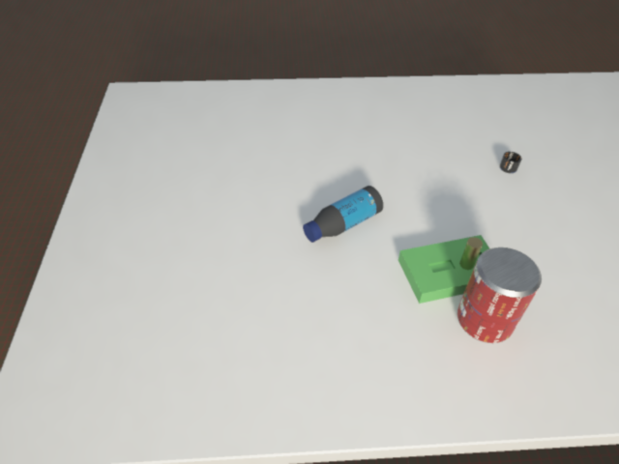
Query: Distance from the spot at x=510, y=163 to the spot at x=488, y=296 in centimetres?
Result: 35.8
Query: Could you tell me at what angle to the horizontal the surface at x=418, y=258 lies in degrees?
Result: 0
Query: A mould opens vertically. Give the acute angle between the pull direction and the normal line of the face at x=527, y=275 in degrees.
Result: 0
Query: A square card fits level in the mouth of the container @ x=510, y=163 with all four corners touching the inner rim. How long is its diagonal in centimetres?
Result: 2.6
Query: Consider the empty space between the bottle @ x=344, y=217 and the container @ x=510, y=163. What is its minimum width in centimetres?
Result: 24.9
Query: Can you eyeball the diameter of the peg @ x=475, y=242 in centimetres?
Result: 2.0
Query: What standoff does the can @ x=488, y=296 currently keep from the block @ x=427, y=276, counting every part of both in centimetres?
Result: 0.9
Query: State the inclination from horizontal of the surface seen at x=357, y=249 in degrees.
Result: 0
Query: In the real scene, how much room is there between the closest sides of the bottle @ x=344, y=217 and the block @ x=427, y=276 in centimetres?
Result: 7.8
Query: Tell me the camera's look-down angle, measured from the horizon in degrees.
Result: 48
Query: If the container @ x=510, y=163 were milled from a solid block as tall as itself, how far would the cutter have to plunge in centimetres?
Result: 2.0
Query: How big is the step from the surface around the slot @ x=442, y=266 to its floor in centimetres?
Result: 0.5
